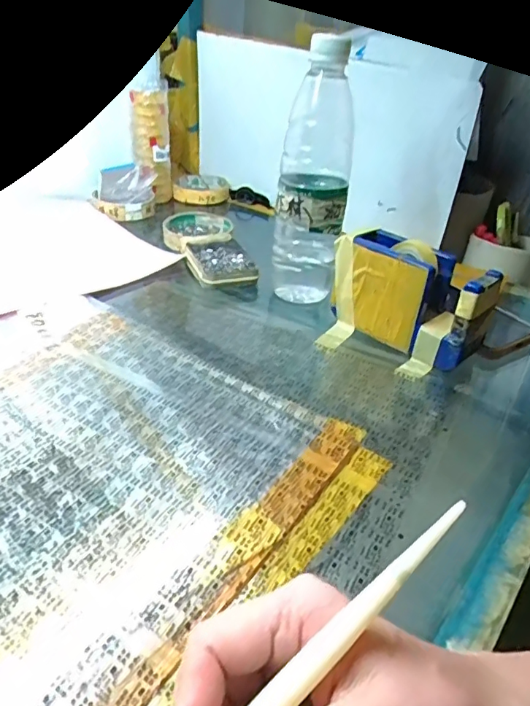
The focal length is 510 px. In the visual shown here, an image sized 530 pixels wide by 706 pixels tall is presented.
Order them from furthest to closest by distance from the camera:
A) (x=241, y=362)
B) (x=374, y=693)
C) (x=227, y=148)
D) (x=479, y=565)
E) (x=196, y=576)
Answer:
(x=227, y=148), (x=241, y=362), (x=479, y=565), (x=196, y=576), (x=374, y=693)

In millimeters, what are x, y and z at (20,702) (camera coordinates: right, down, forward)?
(-96, 138, 201)

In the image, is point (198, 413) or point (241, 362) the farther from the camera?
point (241, 362)

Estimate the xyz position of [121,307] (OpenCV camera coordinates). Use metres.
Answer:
(-0.133, -0.042, 0.476)

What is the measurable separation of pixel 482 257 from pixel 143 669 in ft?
1.96

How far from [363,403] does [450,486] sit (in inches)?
3.36

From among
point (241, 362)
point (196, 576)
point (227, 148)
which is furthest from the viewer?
point (227, 148)

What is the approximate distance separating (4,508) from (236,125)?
2.089 ft

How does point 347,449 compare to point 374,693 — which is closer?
point 374,693

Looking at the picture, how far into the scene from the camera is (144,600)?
239 millimetres

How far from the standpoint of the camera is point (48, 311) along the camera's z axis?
45.6cm

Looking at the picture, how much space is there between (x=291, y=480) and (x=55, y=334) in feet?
0.79

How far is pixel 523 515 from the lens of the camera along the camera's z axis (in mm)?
310

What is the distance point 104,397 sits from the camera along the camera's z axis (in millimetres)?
358

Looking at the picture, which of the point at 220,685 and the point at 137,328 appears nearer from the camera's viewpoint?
the point at 220,685

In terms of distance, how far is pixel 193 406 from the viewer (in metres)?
0.36

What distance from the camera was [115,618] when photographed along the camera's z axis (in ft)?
0.76

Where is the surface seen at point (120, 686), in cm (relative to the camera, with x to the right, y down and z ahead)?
(-5.9, 13.7, 21.0)

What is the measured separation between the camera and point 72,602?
0.23m

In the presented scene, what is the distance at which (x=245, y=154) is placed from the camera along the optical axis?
0.76m

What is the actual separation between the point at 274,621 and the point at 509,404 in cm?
56.9

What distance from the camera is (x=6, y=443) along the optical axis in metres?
0.32

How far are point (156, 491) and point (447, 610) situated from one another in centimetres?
16.4
